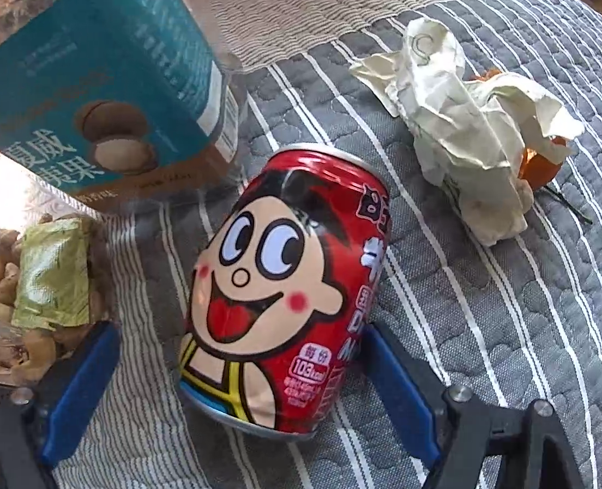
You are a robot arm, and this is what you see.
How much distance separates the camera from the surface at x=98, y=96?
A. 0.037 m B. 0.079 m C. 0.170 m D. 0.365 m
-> B. 0.079 m
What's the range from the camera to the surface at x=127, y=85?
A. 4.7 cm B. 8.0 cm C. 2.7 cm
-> B. 8.0 cm
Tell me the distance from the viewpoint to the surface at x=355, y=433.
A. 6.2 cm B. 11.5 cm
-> B. 11.5 cm
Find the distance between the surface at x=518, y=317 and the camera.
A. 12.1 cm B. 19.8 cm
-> A. 12.1 cm
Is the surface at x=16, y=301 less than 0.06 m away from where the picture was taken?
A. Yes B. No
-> B. No
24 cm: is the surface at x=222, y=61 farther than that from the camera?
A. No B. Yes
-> A. No
